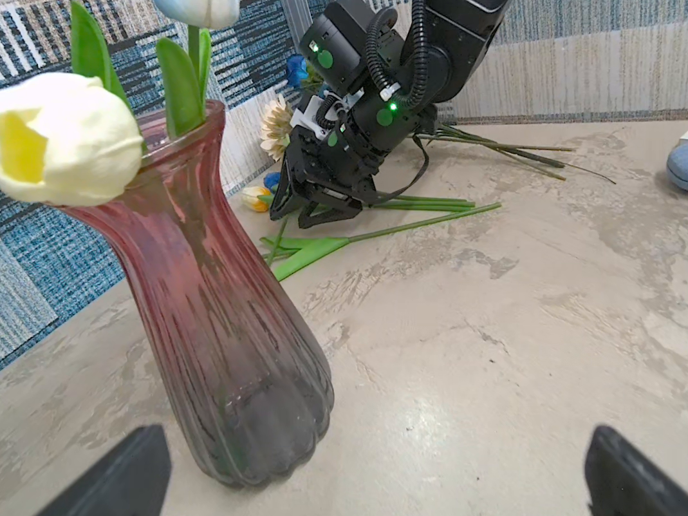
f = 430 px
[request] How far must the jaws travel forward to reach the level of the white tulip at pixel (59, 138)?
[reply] Something like 46 mm.
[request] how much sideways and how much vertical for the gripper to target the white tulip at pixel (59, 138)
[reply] Shift 79 mm to the left and 51 mm up.
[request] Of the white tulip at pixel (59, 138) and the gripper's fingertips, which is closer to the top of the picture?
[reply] The white tulip at pixel (59, 138) is nearer the top of the picture than the gripper's fingertips.
